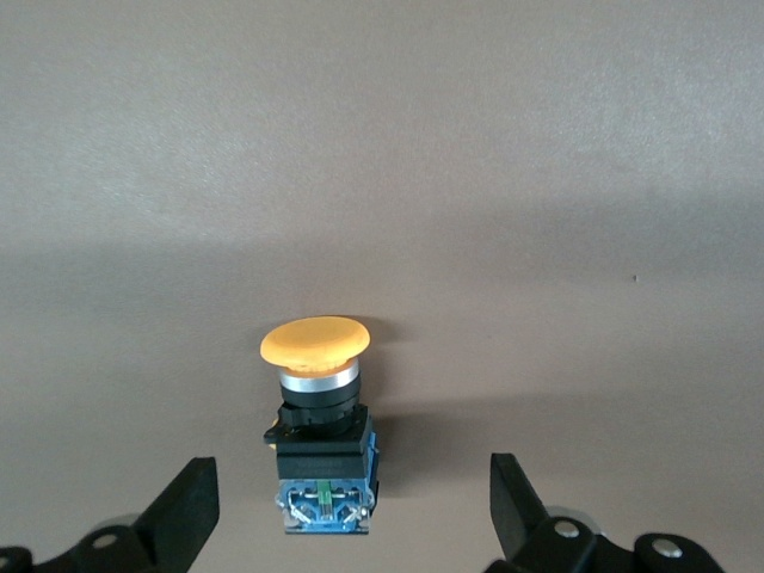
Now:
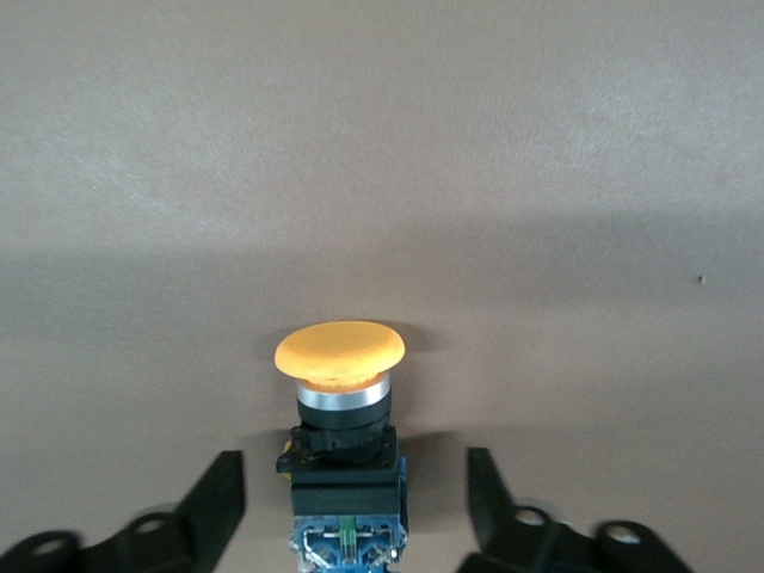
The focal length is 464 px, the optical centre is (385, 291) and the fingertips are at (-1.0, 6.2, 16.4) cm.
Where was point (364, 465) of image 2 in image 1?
[335, 437]
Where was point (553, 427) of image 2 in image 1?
[509, 408]
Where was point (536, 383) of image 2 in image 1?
[493, 370]
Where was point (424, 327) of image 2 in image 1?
[393, 321]
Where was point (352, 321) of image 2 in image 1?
[330, 317]
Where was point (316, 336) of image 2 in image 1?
[295, 329]
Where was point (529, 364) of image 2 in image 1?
[486, 353]
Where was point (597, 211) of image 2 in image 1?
[542, 219]
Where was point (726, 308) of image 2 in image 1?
[658, 303]
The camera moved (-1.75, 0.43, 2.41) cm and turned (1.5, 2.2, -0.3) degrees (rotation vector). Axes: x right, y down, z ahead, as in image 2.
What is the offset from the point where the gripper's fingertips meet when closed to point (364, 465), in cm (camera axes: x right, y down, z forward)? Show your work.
In image 1: (335, 437)
Lens distortion: small
Without the rotation = (335, 437) rotated by (-1.5, -2.2, 0.3) degrees = (316, 451)
Parallax in x = 316 - 364 = -48 px
Pixels from centre = 316 - 385 = -69 px
Depth = (focal length * move right - pixels from centre * move ahead) / parallax = (464 * (-1.75) - (-69) * 2.41) / (-48) = (-812 - (-166.29)) / (-48) = -645.71 / (-48) = 13.5 cm
Right of the camera = (x - centre x) * depth / focal length = (364 - 385) * 13.5 / 464 = -0.6 cm
Down from the camera = (y - centre y) * depth / focal length = (465 - 291) * 13.5 / 464 = 5.1 cm
From the fingertips = (right, down, depth) - fingertips = (-0.6, 5.1, 13.5) - (-1.0, 6.2, 16.4) = (0.4, -1.1, -2.9) cm
Would the fingertips close on that exact spot? maybe
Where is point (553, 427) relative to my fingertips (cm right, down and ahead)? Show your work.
In image 1: (509, 408)
Lens distortion: small
Without the rotation = (509, 408) rotated by (-1.5, -2.2, 0.3) degrees = (490, 420)
Parallax in x = 490 - 553 = -63 px
Pixels from centre = 490 - 385 = 105 px
Depth = (focal length * move right - pixels from centre * move ahead) / parallax = (464 * (-1.75) - 105 * 2.41) / (-63) = (-812 - 253.05) / (-63) = -1065.05 / (-63) = 16.9 cm
Right of the camera = (x - centre x) * depth / focal length = (553 - 385) * 16.9 / 464 = 6.1 cm
Down from the camera = (y - centre y) * depth / focal length = (427 - 291) * 16.9 / 464 = 5.0 cm
From the fingertips = (right, down, depth) - fingertips = (6.1, 5.0, 16.9) - (-1.0, 6.2, 16.4) = (7.1, -1.2, 0.5) cm
Would the fingertips close on that exact spot? no
